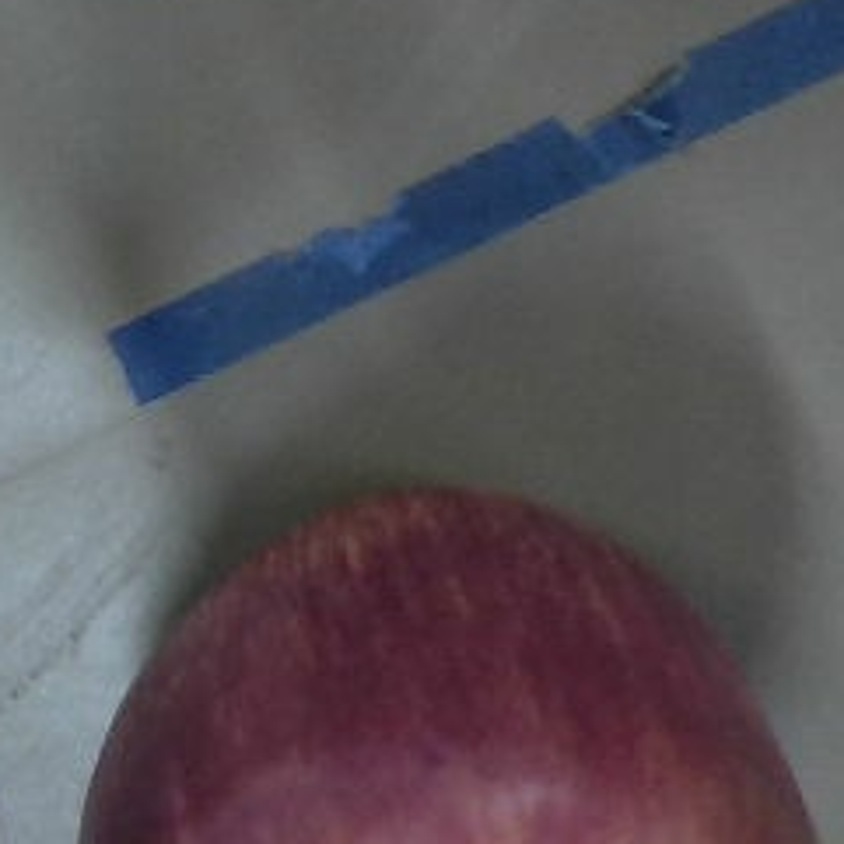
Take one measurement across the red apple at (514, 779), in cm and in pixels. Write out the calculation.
Physical size ≈ 6.8 cm
Opposite edges: (96, 779), (789, 779)
Apparent size = 789 - 96 = 693 px
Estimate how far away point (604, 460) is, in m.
0.195
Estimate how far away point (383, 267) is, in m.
0.190
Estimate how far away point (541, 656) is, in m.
0.152
